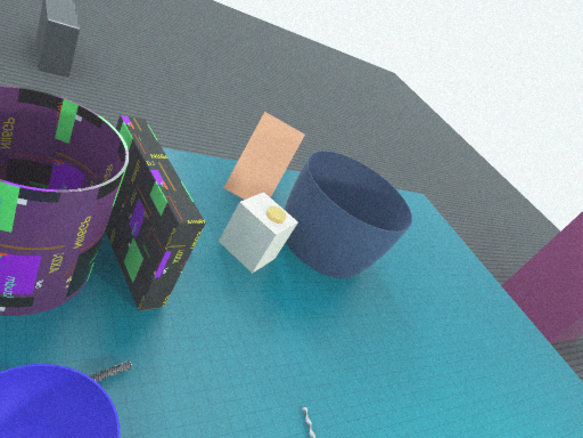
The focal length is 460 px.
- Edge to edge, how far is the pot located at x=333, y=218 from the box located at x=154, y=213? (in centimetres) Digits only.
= 20.8
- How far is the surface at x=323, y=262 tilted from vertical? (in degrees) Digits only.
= 14
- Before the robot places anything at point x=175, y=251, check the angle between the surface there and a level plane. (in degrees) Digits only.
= 90
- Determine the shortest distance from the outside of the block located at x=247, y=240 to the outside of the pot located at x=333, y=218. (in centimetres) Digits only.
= 2.6
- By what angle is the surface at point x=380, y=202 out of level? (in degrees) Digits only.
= 87
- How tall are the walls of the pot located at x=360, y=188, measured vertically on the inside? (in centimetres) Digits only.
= 10.9
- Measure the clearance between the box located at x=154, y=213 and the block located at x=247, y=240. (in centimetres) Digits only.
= 11.2
